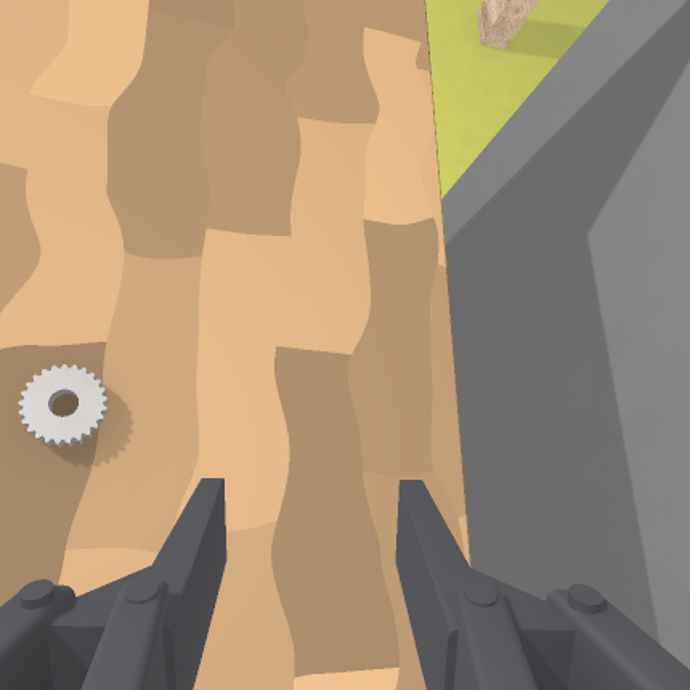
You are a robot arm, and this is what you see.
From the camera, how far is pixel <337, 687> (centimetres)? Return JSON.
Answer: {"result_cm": 23.4}
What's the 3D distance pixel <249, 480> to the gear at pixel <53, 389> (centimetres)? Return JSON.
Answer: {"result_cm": 9.5}
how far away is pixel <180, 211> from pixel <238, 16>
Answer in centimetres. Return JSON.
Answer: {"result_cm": 14.6}
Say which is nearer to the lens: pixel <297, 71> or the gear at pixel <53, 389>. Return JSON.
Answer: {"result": "gear at pixel <53, 389>"}
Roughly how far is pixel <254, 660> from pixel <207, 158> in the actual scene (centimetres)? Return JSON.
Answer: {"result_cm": 25.0}
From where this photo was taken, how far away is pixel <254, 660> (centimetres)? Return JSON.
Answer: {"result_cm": 22.6}
